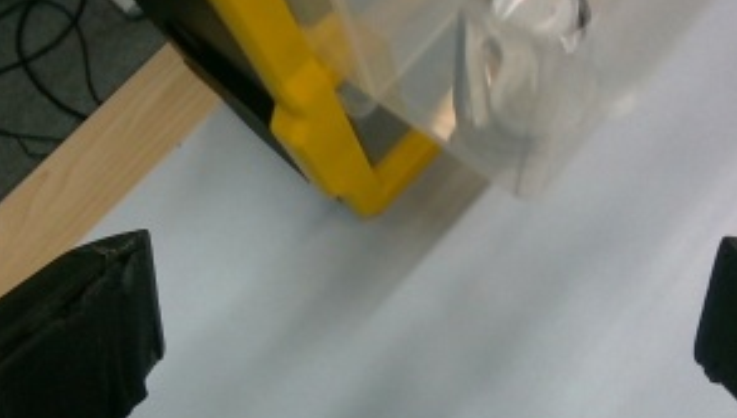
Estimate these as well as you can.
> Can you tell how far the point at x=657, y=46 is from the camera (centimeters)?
The range from the camera to the point at x=657, y=46 is 31.0 centimeters.
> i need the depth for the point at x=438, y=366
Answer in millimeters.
The distance from the camera to the point at x=438, y=366 is 270 millimeters.
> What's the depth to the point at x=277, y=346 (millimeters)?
Along the camera's viewing axis, the point at x=277, y=346 is 292 millimeters out.
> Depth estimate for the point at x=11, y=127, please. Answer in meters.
The point at x=11, y=127 appears at a camera distance of 1.273 meters.
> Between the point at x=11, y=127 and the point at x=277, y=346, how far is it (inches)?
From the point at x=277, y=346 to the point at x=11, y=127 it is 50.2 inches.
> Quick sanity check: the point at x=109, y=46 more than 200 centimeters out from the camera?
no
